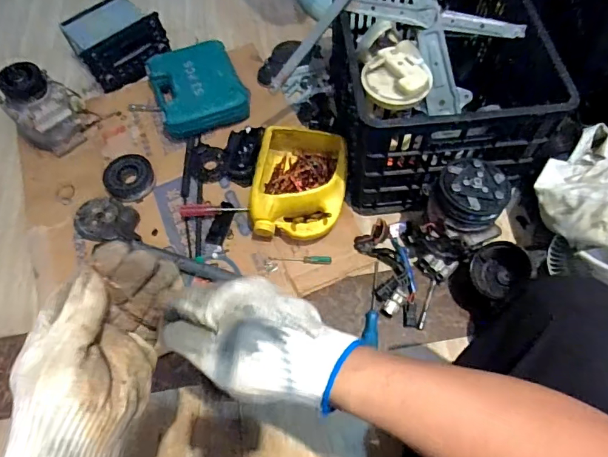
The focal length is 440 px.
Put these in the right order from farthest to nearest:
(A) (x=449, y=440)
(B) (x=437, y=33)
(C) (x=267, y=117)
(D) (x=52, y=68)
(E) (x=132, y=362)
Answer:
(D) (x=52, y=68)
(C) (x=267, y=117)
(B) (x=437, y=33)
(E) (x=132, y=362)
(A) (x=449, y=440)

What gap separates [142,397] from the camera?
32.9cm

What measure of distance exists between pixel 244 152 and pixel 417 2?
0.434m

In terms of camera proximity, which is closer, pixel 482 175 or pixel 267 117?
pixel 482 175

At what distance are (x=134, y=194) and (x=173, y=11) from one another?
672mm

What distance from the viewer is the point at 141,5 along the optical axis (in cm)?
134.0

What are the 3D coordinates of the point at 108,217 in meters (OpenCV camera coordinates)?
(-0.413, -0.022, 0.929)

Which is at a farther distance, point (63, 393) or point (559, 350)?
point (559, 350)

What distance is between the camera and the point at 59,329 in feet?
0.963

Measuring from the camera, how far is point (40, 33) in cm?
129.5

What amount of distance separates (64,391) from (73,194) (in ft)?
2.670

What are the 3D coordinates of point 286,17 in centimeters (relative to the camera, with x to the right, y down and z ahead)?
(-5.2, -60.9, 127.1)

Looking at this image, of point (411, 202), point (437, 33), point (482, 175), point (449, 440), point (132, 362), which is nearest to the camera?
point (449, 440)

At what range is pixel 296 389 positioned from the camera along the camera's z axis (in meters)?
0.274

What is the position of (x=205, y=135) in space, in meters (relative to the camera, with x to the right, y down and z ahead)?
(-0.230, -0.216, 1.028)

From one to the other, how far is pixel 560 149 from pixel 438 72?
279 mm

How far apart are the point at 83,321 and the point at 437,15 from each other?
2.496 ft

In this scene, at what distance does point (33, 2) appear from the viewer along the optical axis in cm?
138.3

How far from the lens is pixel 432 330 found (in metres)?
0.816

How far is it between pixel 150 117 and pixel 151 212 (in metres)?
0.285

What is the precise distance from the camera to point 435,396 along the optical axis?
0.896 ft

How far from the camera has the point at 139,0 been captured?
1.348 meters

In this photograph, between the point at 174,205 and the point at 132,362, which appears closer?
the point at 132,362
